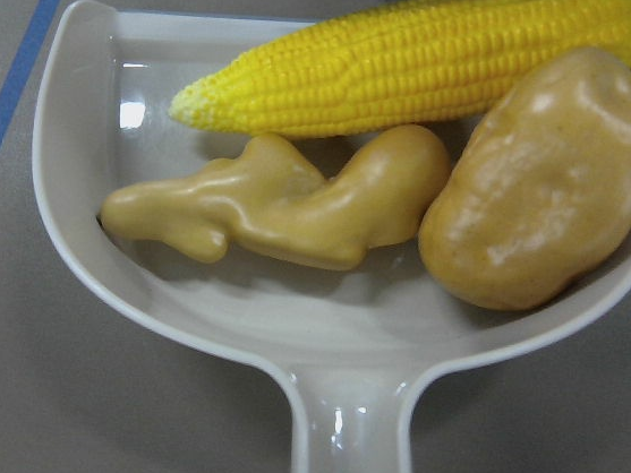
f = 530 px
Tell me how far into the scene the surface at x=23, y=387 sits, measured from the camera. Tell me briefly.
From where the picture was taken, the surface at x=23, y=387 is about 7.8 in away.
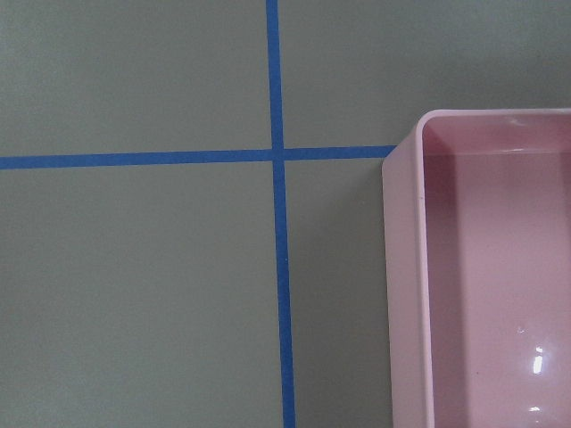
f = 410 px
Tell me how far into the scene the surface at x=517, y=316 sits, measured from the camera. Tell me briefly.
From where the picture was taken, the surface at x=517, y=316 is about 14.2 in away.
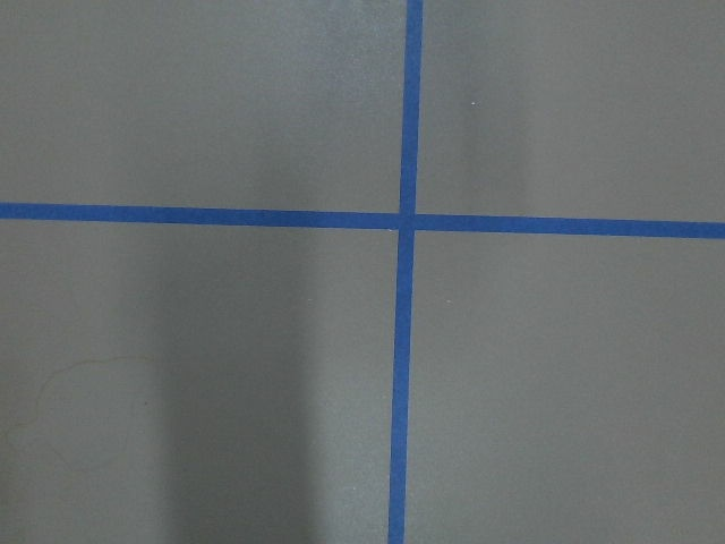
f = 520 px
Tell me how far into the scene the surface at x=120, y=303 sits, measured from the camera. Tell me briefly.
From where the picture was taken, the surface at x=120, y=303 is about 12.6 in away.
